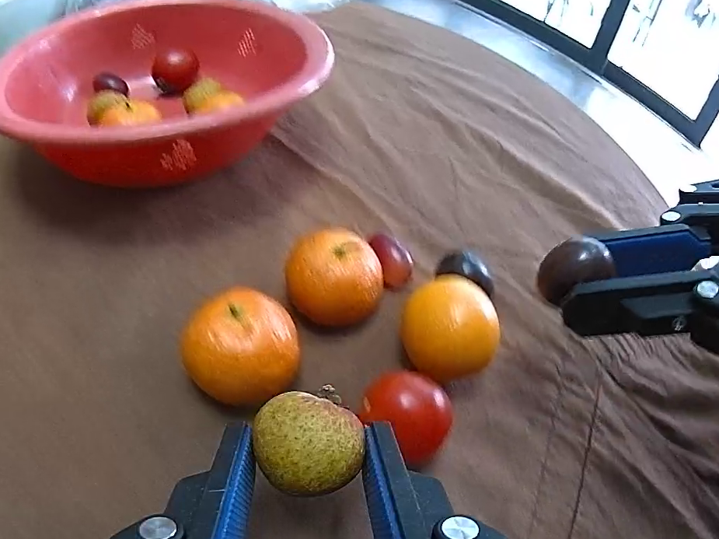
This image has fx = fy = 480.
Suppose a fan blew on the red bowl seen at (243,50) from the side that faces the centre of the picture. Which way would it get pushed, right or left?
left
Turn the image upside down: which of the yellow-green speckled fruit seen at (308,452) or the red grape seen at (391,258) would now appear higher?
the yellow-green speckled fruit
